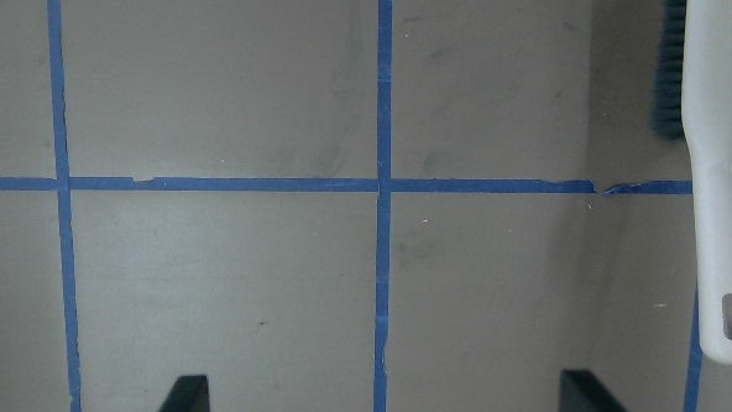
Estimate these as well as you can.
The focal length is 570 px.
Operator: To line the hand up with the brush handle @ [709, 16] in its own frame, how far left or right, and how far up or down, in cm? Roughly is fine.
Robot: Move the gripper 22 centimeters right and 14 centimeters up.
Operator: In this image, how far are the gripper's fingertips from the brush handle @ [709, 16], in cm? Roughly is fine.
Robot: The brush handle @ [709, 16] is 33 centimeters away.
